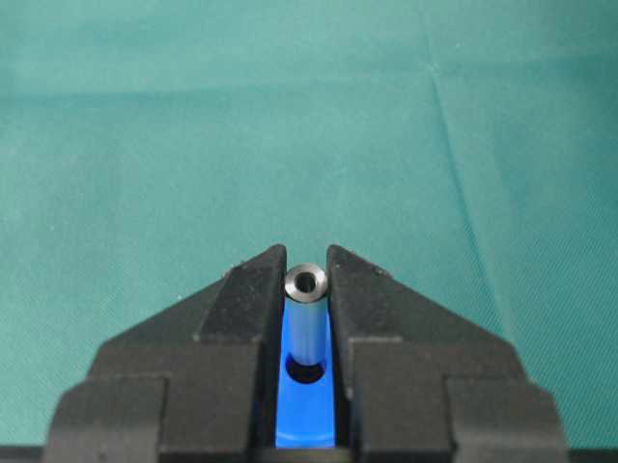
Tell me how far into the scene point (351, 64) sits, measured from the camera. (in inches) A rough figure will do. Roughly 13 in.
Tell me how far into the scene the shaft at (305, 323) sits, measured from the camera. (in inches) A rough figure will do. Roughly 6 in.
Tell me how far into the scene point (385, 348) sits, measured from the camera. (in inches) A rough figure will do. Roughly 4 in.
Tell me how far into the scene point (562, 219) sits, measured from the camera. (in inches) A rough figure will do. Roughly 11 in.
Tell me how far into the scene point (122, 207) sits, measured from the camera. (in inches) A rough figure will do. Roughly 11 in.
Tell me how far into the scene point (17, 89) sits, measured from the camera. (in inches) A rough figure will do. Roughly 13 in.
